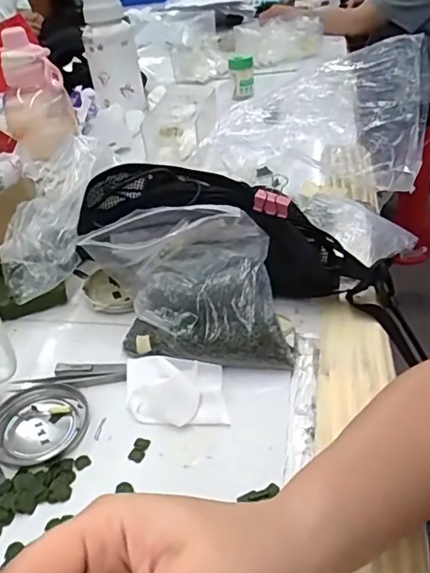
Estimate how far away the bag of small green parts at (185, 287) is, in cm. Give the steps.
Edge pixels: (77, 242), (269, 242)
True size ≈ 16.8 cm
Apparent size = 269 - 77 = 192 px
Focal length ≈ 520 px
Distance from the camera = focal length * true size / apparent size = 520 * 16.8 / 192 = 45.5 cm
